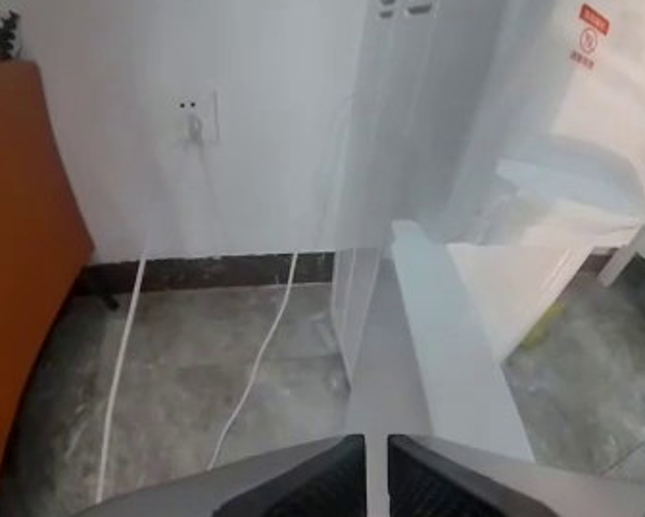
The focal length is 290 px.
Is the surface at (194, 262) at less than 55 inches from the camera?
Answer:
Yep
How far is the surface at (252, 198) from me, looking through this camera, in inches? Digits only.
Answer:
23.4
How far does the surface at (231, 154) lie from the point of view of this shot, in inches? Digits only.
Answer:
21.0
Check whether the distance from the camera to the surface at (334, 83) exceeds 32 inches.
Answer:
Nope
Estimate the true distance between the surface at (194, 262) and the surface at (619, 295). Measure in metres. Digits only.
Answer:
1.452
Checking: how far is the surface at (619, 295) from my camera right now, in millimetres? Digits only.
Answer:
767
